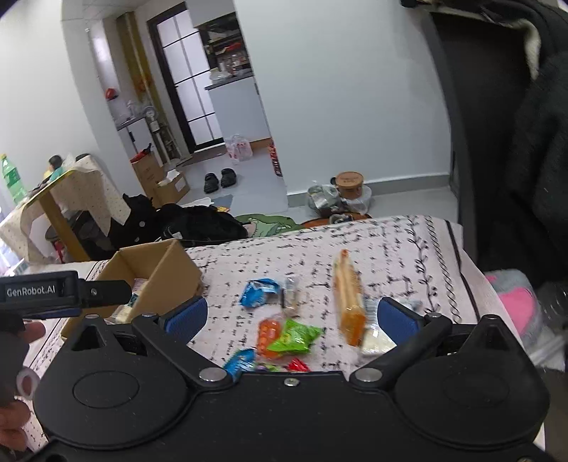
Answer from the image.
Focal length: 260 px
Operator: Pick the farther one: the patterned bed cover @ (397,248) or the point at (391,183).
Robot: the point at (391,183)
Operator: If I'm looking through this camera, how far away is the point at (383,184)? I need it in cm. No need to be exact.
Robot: 133 centimeters
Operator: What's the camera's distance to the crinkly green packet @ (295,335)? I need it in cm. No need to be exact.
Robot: 26 centimeters
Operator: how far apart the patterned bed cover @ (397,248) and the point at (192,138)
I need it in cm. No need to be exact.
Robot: 326 centimeters
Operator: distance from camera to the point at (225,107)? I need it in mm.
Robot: 2297 millimeters
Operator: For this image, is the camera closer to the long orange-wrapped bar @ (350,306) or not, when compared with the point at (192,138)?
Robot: yes
